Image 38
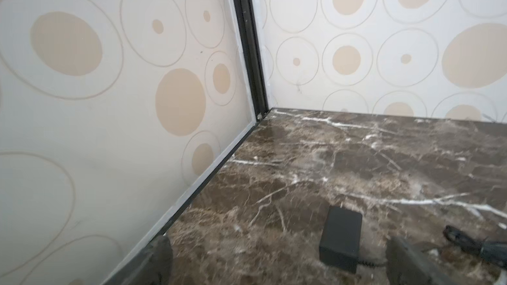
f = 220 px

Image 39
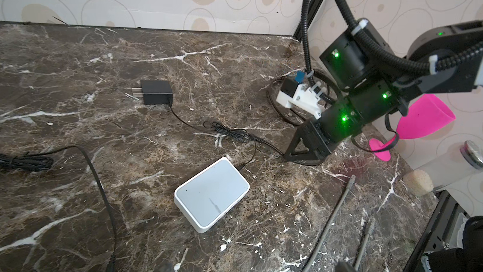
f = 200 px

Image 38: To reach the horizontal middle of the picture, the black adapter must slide left.
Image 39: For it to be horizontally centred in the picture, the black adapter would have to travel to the right.
